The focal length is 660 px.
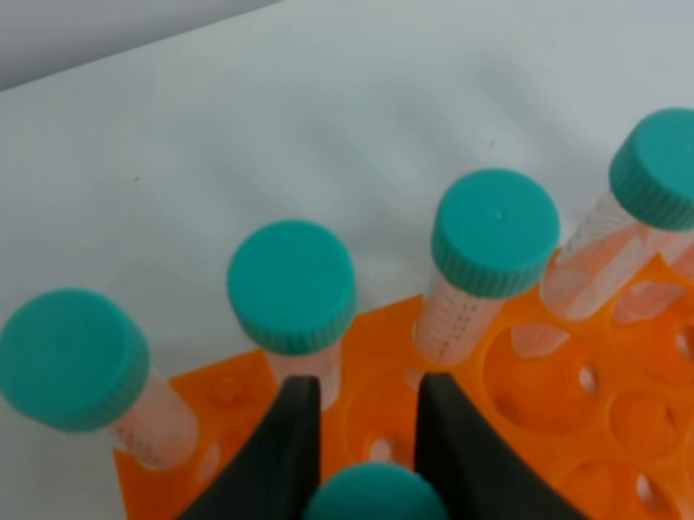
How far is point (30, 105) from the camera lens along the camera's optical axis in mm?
242

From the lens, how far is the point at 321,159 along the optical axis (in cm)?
23.8

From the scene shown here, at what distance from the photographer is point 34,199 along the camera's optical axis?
223 mm

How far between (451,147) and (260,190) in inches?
2.83

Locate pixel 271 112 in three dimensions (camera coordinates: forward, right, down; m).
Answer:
(0.246, -0.028, -0.054)

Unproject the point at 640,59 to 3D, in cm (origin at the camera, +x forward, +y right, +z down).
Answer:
(26.7, 11.8, -8.0)

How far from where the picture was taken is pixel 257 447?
0.298ft

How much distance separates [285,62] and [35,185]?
10.2cm

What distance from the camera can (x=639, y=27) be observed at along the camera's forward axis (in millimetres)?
276

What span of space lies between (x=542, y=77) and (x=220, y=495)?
0.227 m

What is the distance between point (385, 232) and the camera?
0.741 ft

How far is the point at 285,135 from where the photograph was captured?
242 mm

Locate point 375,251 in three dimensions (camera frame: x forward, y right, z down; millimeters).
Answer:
(223, 10, -2)

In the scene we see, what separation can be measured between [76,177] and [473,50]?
0.520 feet

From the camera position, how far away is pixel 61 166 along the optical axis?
0.755 feet

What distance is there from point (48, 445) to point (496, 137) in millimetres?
181

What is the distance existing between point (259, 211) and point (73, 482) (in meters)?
0.100

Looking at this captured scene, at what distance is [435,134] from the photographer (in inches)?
9.68
